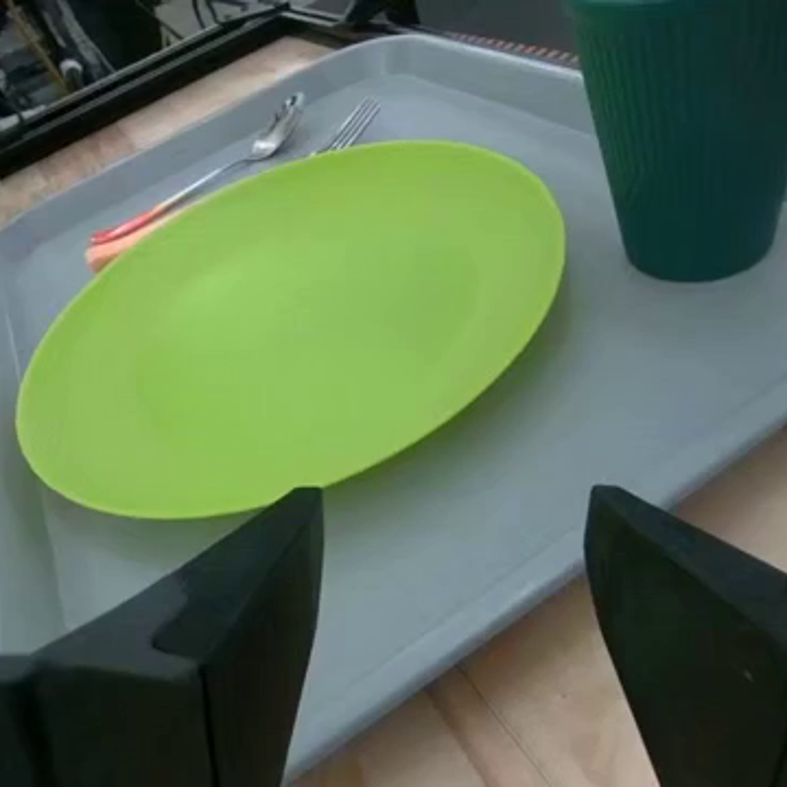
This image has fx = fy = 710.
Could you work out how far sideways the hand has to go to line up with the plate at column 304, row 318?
51 millimetres left

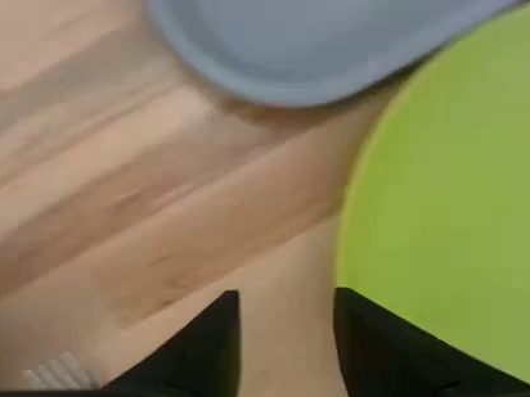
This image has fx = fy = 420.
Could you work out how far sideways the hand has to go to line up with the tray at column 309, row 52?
21 millimetres right

